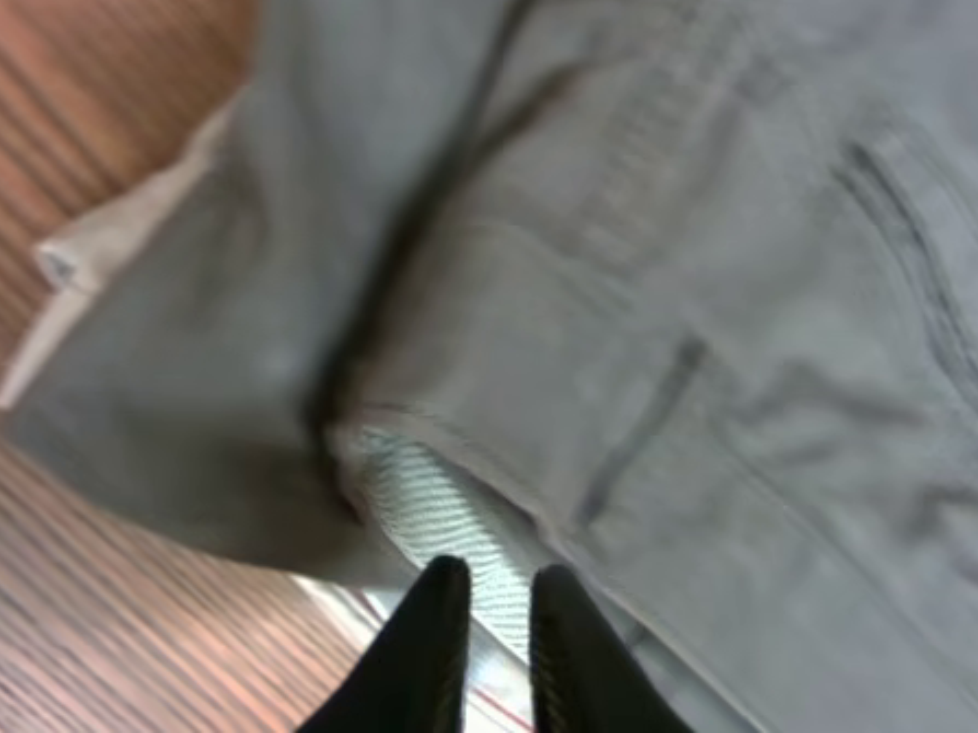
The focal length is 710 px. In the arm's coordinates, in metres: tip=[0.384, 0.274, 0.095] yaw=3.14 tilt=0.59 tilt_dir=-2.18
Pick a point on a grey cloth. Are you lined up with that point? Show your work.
Grey cloth: at (762, 195)
Where the gripper would land: (432, 531)
Gap right in the image: about 0.075 m
Gap up in the image: about 0.067 m
Image right, in the arm's axes = (cos(yaw), sin(yaw)) = (cos(3.14), sin(3.14)) = (-1.000, 0.002)
Image up, in the arm's axes = (-sin(yaw), cos(yaw)) = (-0.002, -1.000)
Move = gap right * image right + gap up * image up = 0.075 * (-1.000, 0.002) + 0.067 * (-0.002, -1.000) = (-0.075, -0.067) m
Target = tip + move = (0.384, 0.274) + (-0.075, -0.067) = (0.309, 0.207) m
Length of the move = sqrt((-0.075)^2 + (-0.067)^2) = 0.101 m
Lined up (within 0.02 m)? 0.101 >= 0.02, so no
